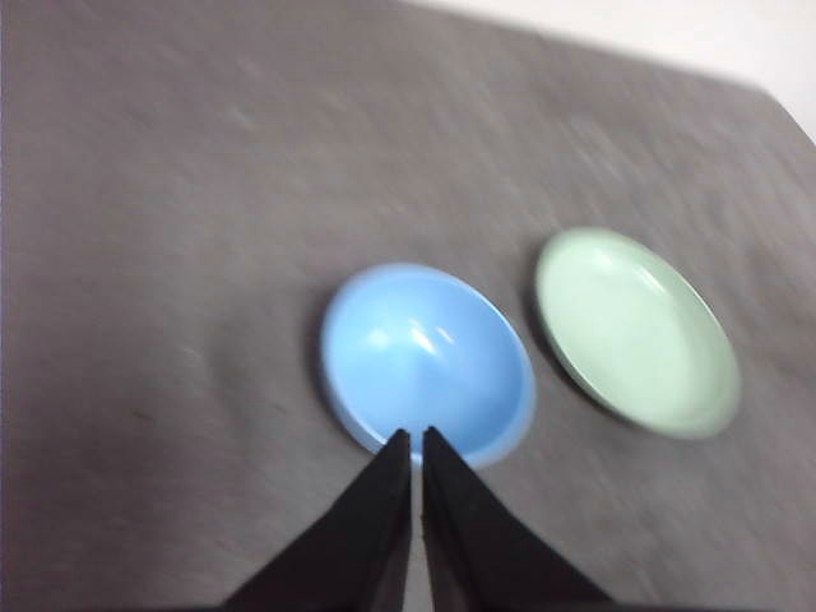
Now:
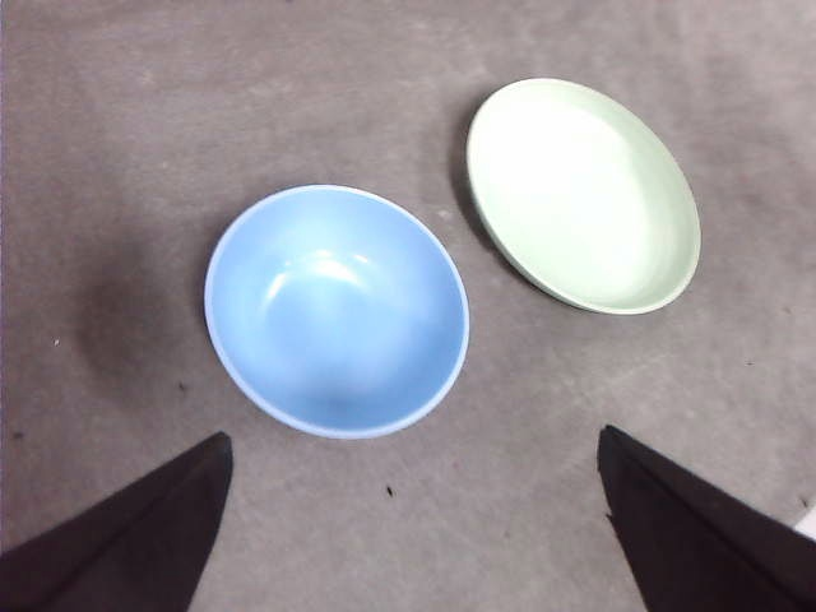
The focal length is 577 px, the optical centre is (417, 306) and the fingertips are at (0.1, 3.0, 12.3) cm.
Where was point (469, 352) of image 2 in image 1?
[520, 437]
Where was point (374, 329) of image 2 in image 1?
[445, 395]
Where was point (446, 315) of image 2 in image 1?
[510, 391]
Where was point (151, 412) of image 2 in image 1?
[254, 423]
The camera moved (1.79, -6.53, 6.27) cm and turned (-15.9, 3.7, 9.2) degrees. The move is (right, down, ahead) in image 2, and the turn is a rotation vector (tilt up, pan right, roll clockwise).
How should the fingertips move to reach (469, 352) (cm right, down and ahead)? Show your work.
Same point in image 1: (520, 437)
Lens distortion: small
Corrected for the turn = (520, 437) rotated by (15.9, -3.7, -9.2) degrees = (487, 260)
Disparity in y = 260 − 352 = -92 px
Pixels from centre = 260 − 306 = -46 px
Depth = (focal length × move down − pixels from centre × move ahead) ÷ disparity = (577 × (-6.53) − (-46) × 6.27) ÷ (-92) = (-3767.81 − (-288.42)) ÷ (-92) = -3479.39 ÷ (-92) = 37.8 cm
Right of the camera = (x − centre x) × depth ÷ focal length = (469 − 417) × 37.8 ÷ 577 = 3.4 cm
Down from the camera = (y − centre y) × depth ÷ focal length = (352 − 306) × 37.8 ÷ 577 = 3.0 cm
Offset = (right, down, depth) − fingertips = (3.4, 3.0, 37.8) − (0.1, 3.0, 12.3) = (3.3, 0.0, 25.5) cm
Would the fingertips close on that exact spot? no
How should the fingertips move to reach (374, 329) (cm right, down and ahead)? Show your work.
Same point in image 1: (445, 395)
Lens distortion: small
Corrected for the turn = (445, 395) rotated by (15.9, -3.7, -9.2) degrees = (409, 232)
Disparity in y = 232 − 329 = -97 px
Pixels from centre = 232 − 306 = -74 px
Depth = (focal length × move down − pixels from centre × move ahead) ÷ disparity = (577 × (-6.53) − (-74) × 6.27) ÷ (-97) = (-3767.81 − (-463.98)) ÷ (-97) = -3303.83 ÷ (-97) = 34.1 cm
Right of the camera = (x − centre x) × depth ÷ focal length = (374 − 417) × 34.1 ÷ 577 = -2.5 cm
Down from the camera = (y − centre y) × depth ÷ focal length = (329 − 306) × 34.1 ÷ 577 = 1.4 cm
Offset = (right, down, depth) − fingertips = (-2.5, 1.4, 34.1) − (0.1, 3.0, 12.3) = (-2.6, -1.6, 21.8) cm
Would the fingertips close on that exact spot? no
